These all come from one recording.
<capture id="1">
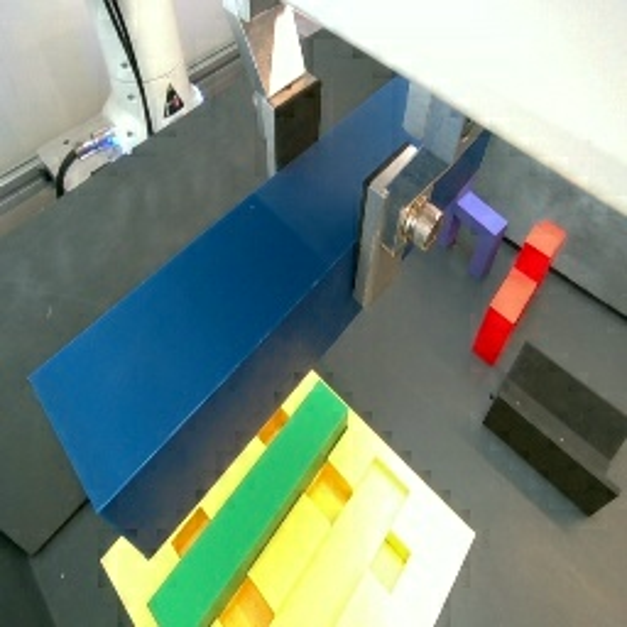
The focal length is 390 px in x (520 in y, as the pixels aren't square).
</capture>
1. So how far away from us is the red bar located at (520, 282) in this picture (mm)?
450 millimeters
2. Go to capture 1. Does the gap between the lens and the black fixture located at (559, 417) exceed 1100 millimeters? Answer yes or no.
no
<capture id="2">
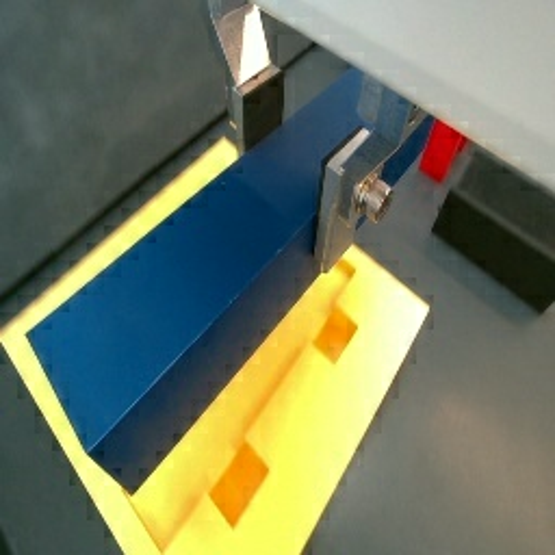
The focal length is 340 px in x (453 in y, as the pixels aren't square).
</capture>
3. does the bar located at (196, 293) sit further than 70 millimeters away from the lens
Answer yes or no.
yes
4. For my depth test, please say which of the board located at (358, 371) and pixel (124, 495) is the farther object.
the board located at (358, 371)
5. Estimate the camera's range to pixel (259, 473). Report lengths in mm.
213 millimeters
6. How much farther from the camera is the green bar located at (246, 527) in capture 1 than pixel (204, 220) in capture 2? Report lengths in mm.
176 millimeters
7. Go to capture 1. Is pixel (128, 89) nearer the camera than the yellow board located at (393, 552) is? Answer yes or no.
no
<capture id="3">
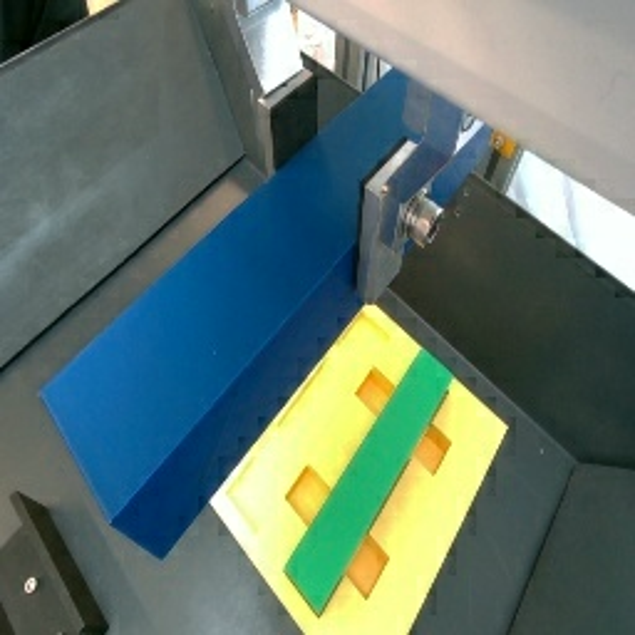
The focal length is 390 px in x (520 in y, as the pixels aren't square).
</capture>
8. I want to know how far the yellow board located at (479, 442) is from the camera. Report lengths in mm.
368 millimeters
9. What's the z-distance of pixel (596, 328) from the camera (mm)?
336 millimeters
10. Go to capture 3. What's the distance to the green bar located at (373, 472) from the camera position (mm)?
330 millimeters
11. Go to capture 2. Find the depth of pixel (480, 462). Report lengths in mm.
265 millimeters
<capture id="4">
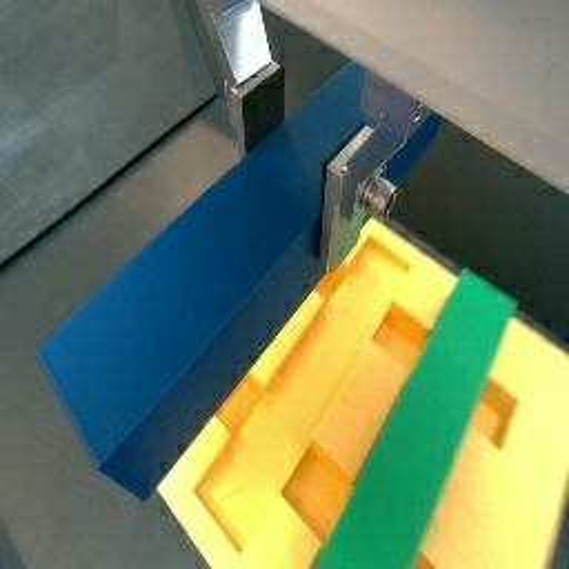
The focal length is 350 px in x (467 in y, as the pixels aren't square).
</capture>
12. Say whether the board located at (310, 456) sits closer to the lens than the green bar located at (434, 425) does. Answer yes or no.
no
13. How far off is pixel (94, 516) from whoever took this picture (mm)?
251 millimeters
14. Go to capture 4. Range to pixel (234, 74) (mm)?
142 millimeters
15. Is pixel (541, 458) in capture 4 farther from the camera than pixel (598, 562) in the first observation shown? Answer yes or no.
no
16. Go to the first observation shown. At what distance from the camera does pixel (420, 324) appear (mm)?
507 millimeters
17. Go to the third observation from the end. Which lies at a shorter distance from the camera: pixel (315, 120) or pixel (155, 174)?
pixel (315, 120)
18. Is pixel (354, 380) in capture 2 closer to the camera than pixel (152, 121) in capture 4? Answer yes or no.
yes
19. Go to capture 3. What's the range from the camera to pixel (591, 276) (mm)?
322 millimeters
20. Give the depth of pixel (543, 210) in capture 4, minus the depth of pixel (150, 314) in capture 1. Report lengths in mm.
150 millimeters
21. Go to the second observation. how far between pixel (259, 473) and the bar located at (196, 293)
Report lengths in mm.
132 millimeters
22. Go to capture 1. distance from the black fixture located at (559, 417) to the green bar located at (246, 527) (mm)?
361 millimeters
